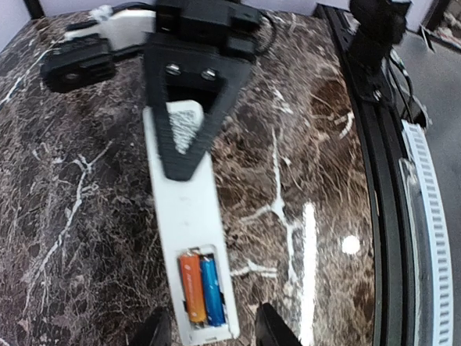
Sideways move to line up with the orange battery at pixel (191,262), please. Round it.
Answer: left by 0.01 metres
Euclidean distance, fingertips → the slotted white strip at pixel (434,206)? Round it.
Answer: approx. 0.33 metres
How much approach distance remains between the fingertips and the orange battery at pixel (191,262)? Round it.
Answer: approx. 0.05 metres
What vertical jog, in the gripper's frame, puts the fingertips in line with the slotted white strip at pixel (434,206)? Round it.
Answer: down by 0.06 metres
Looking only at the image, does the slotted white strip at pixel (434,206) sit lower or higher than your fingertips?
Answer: higher
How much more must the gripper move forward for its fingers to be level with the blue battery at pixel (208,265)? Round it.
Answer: approx. 0.05 metres
